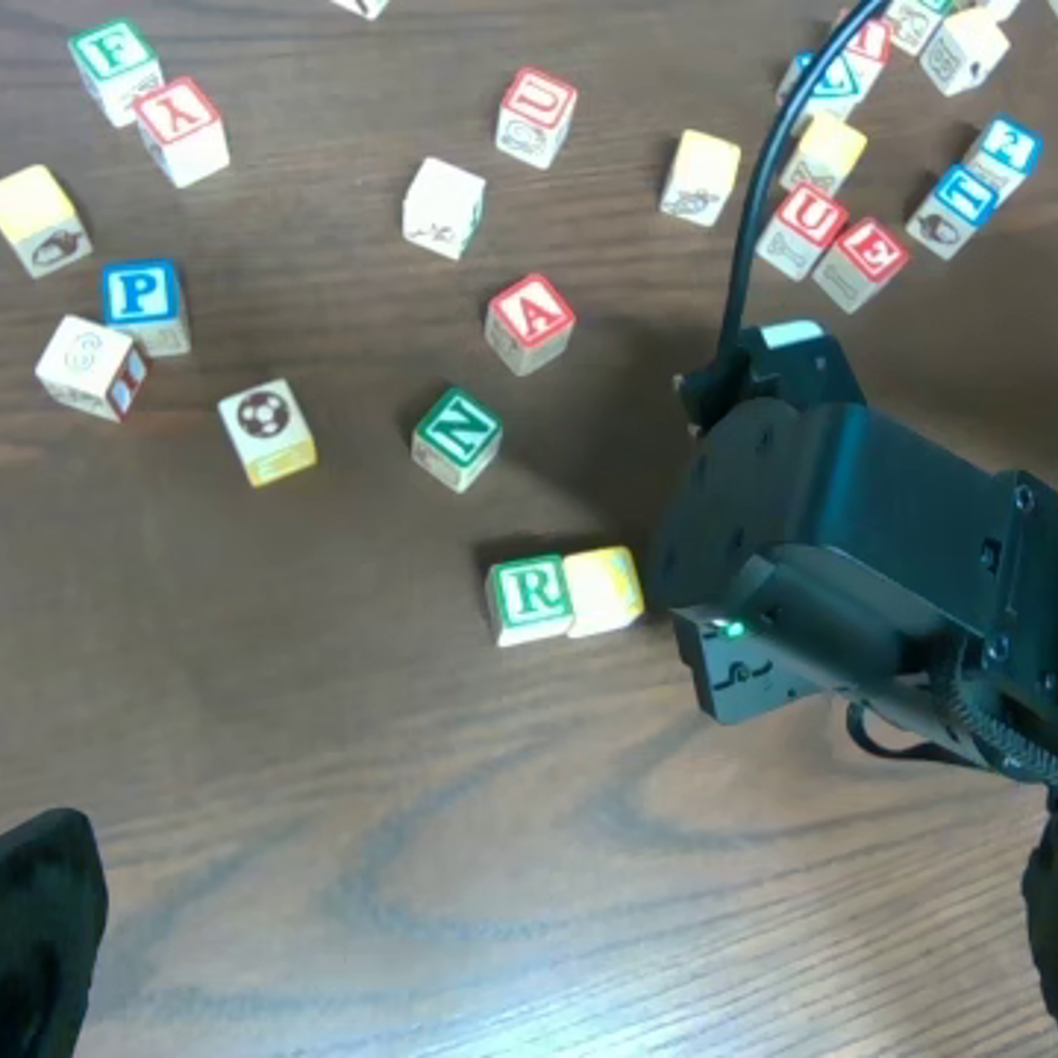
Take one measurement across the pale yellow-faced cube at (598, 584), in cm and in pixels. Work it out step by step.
Actual size ~ 3.4 cm
Endpoints: (592, 554), (609, 631)
Size in pixels = sqrt((609 - 592)**2 + (631 - 554)**2) = 79 px
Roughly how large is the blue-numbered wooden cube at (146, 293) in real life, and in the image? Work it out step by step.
Actual size ~ 3.8 cm
Endpoints: (146, 260), (146, 351)
Size in pixels = 351 - 260 = 91 px
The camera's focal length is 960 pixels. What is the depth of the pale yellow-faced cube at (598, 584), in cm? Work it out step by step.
Depth = focal length * actual size / size in pixels = 960 * 3.4 / 79 = 41.3 cm
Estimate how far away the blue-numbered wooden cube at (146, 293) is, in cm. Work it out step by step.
Depth = focal length * actual size / size in pixels = 960 * 3.8 / 91 = 40.1 cm
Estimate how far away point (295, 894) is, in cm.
37.3
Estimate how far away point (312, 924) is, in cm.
37.0
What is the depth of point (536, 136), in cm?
47.7
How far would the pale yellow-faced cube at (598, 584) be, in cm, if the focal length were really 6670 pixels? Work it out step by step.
Depth = focal length * actual size / size in pixels = 6670 * 3.4 / 79 = 287.1 cm
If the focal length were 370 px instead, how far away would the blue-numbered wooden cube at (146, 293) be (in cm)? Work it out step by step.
Depth = focal length * actual size / size in pixels = 370 * 3.8 / 91 = 15.5 cm
